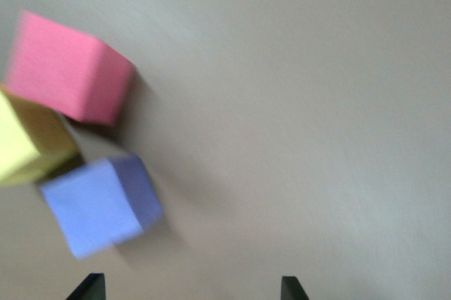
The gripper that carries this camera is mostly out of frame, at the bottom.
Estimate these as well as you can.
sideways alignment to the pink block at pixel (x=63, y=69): Left: 9.6 cm
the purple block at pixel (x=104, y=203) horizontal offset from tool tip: Left: 7.1 cm
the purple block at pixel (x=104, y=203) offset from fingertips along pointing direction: 6.4 cm
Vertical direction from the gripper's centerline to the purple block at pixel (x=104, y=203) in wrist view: Up
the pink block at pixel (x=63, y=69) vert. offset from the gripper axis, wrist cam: Up: 13.6 cm
